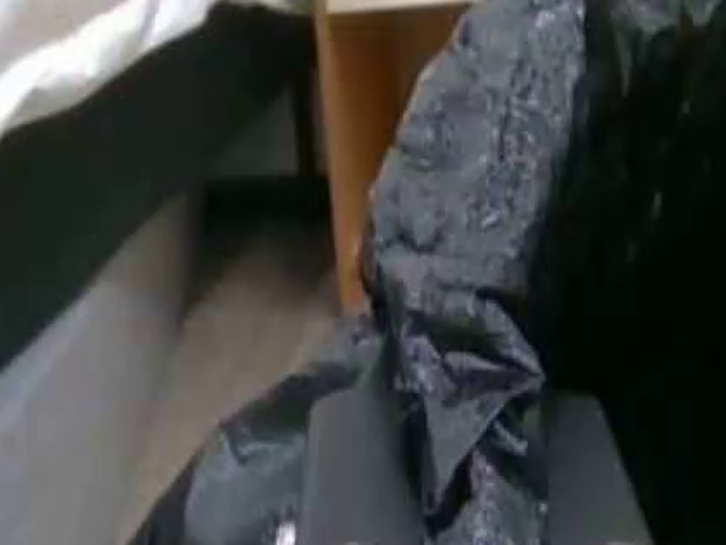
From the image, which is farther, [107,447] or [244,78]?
[244,78]

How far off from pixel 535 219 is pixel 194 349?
0.90 m

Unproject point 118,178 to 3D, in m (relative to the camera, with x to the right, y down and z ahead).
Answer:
(-0.196, -0.056, 0.684)

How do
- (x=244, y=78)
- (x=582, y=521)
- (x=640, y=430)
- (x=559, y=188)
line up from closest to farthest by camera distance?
(x=582, y=521) < (x=559, y=188) < (x=640, y=430) < (x=244, y=78)

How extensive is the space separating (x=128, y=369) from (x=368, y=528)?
703 mm

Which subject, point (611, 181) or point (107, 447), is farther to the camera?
point (107, 447)

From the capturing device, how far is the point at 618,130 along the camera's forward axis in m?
0.15

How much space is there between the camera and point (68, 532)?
0.62 metres

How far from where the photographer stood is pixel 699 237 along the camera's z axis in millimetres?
176

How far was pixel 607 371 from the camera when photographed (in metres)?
0.18

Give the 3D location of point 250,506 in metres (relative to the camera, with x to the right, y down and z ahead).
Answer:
(-0.018, 0.028, 0.133)

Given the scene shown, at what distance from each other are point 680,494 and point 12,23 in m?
0.40

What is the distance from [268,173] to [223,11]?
486 mm

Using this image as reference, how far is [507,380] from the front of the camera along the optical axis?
10.8 centimetres

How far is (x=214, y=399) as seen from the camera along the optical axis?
2.940 feet

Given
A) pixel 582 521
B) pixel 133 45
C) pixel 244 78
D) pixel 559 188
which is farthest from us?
pixel 244 78

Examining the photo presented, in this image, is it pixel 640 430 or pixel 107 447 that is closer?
pixel 640 430

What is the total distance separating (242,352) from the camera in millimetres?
977

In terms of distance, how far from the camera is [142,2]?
61.5cm

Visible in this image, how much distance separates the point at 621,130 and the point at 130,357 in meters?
0.69

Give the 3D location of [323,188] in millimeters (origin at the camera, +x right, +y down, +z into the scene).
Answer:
(-60, -93, 1296)

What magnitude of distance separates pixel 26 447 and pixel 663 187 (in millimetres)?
496

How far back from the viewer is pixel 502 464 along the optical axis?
0.335 ft
